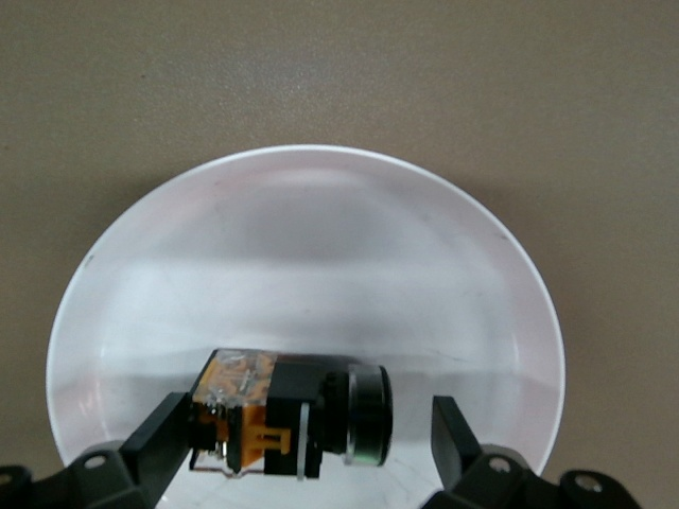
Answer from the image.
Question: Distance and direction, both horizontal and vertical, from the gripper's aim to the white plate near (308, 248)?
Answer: left 0.1 inches / up 2.5 inches

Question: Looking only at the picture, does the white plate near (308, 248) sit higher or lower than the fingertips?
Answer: higher

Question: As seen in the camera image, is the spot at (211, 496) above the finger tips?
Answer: no

